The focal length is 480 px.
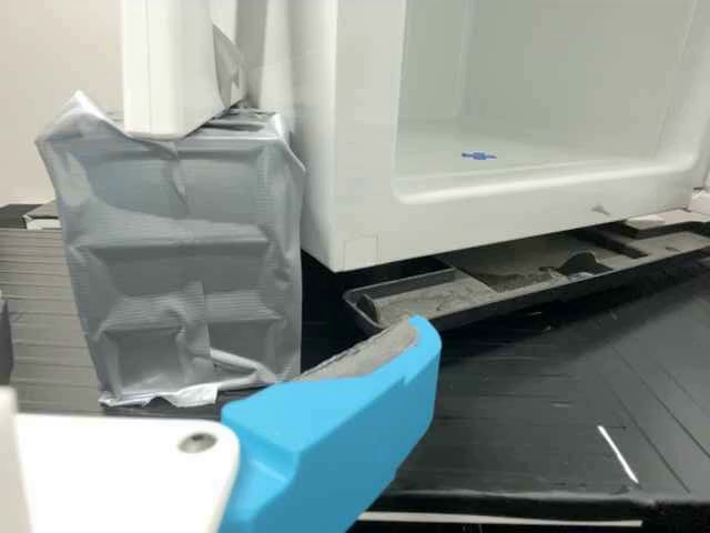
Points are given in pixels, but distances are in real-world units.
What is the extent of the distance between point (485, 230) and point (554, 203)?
2.19 inches

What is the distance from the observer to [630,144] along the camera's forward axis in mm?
398

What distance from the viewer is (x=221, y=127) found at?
19.7 cm

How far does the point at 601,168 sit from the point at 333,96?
221 mm

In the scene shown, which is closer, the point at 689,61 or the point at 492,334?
the point at 492,334

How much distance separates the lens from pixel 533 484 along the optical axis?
0.571ft

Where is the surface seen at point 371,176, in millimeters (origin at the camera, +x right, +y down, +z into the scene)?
(6, -43, 229)

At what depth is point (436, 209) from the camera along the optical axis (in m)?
0.256

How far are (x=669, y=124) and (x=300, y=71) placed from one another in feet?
0.988

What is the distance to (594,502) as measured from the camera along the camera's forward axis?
0.556 ft

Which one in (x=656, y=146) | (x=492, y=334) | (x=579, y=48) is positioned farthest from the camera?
(x=579, y=48)

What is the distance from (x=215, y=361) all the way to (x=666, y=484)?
180mm

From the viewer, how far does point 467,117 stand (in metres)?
0.553

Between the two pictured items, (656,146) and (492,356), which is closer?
(492,356)

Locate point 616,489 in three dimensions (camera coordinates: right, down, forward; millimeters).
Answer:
(90, 79, 172)

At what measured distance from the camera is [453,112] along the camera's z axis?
0.559 m

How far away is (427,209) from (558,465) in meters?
0.132

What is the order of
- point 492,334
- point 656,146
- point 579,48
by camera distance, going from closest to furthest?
point 492,334 < point 656,146 < point 579,48

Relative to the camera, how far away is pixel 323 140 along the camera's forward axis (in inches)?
8.63

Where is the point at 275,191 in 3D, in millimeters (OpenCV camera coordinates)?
(-33, -29, 189)

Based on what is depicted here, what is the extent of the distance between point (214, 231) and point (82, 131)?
55mm

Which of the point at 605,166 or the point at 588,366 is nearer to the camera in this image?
the point at 588,366

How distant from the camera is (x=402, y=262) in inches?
10.95
